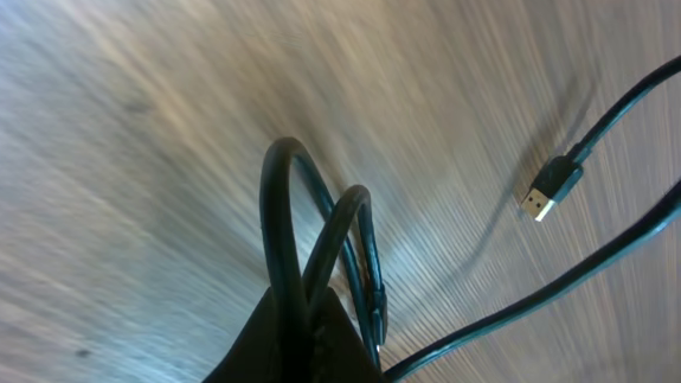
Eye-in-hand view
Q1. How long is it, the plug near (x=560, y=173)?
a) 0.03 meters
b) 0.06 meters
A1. a)

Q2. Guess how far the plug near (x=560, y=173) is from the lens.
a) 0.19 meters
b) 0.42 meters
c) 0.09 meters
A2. a)

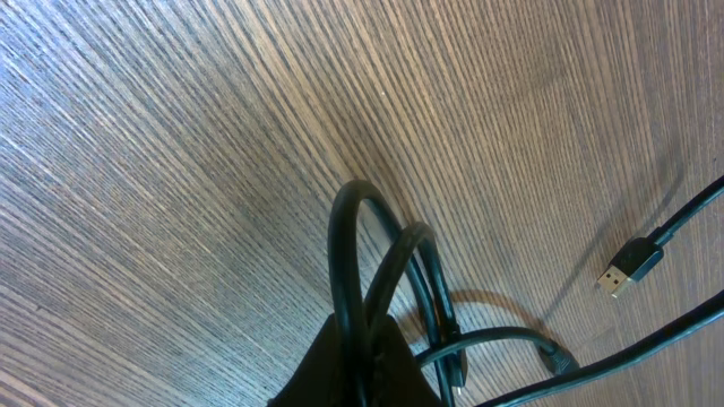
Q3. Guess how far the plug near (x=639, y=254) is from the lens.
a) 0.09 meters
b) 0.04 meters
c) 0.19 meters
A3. c)

